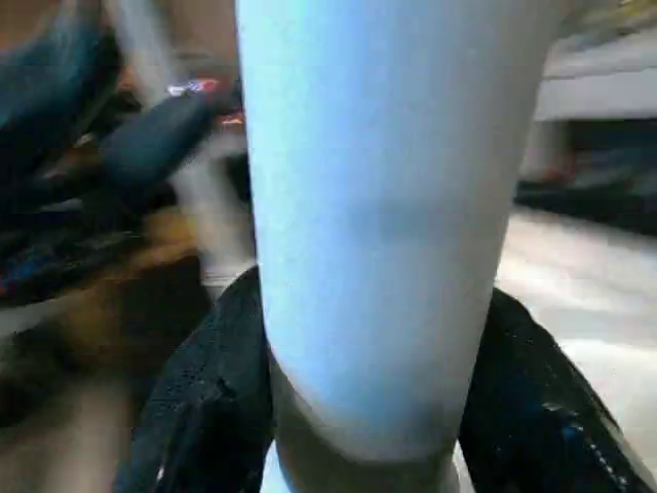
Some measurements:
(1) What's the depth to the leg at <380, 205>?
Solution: 0.051m from the camera.
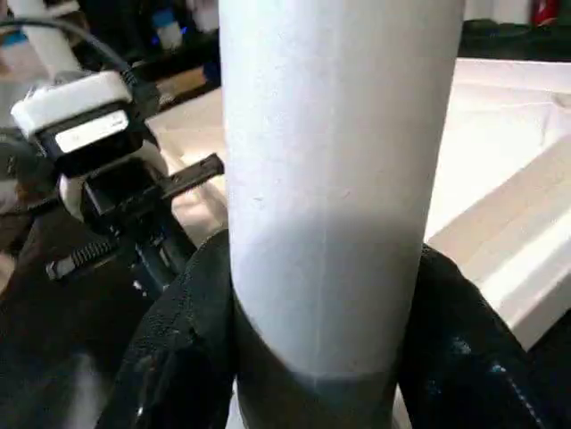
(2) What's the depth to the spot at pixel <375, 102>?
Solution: 0.050m from the camera.
